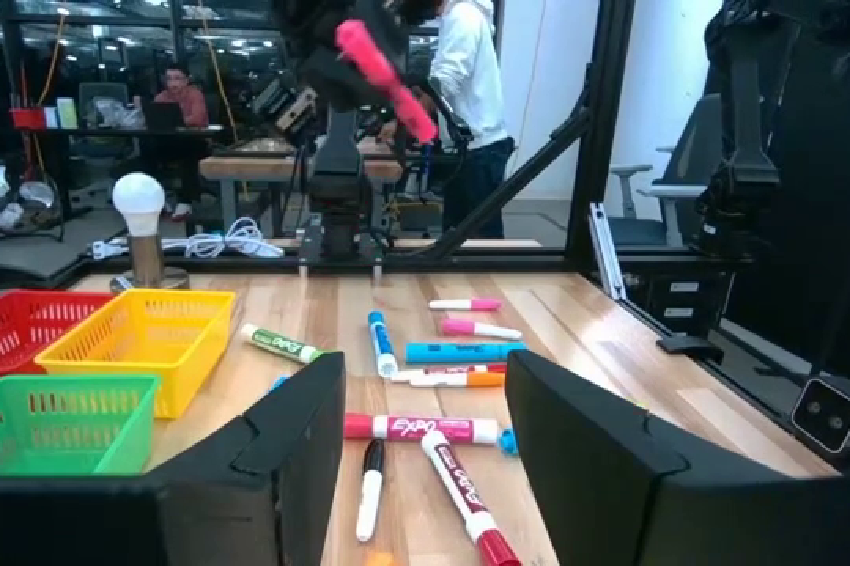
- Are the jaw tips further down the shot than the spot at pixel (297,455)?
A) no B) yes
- A) no
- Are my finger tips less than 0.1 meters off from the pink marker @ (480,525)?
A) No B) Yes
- A) No
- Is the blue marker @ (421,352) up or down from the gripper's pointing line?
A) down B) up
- A) down
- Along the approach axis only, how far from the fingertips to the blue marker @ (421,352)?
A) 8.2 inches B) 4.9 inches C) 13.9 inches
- C) 13.9 inches
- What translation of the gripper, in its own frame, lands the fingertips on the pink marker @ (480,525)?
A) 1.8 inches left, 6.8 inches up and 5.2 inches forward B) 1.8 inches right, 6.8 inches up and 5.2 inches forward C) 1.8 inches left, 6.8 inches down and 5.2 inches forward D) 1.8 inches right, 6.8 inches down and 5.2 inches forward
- D) 1.8 inches right, 6.8 inches down and 5.2 inches forward
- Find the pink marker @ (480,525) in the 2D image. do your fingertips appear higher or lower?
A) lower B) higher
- B) higher
